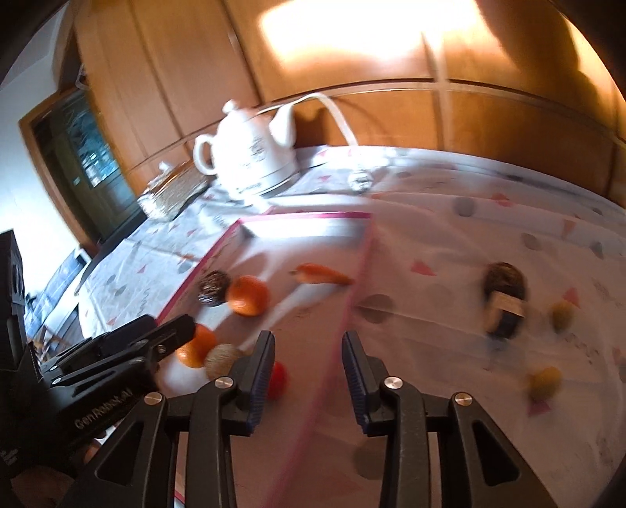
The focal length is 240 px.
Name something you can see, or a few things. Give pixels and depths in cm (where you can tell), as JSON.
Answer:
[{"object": "red tomato", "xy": [278, 380], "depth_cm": 15.7}, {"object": "dark fruit", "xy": [504, 279], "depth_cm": 15.7}, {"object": "pink-rimmed tray", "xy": [362, 250]}]

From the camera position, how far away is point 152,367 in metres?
0.094

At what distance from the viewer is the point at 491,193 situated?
0.266m

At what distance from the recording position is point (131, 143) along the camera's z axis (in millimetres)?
833

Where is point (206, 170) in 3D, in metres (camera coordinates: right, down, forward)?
(-0.217, -0.222, 0.455)

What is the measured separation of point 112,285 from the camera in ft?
1.308

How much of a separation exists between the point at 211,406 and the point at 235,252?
273mm

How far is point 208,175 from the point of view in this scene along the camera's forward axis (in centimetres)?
61.2

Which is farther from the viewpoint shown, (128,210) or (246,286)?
(128,210)

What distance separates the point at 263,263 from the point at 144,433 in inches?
9.58

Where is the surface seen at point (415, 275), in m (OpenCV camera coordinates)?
(0.102, 0.002, 0.213)

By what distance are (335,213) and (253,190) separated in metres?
0.216

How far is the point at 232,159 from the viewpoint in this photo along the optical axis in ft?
1.235

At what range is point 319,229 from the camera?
0.282 metres

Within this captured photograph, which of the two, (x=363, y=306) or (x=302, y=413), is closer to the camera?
(x=302, y=413)

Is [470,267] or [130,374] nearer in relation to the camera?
[130,374]

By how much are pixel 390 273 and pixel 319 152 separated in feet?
1.120

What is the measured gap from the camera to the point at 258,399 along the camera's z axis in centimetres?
7.4
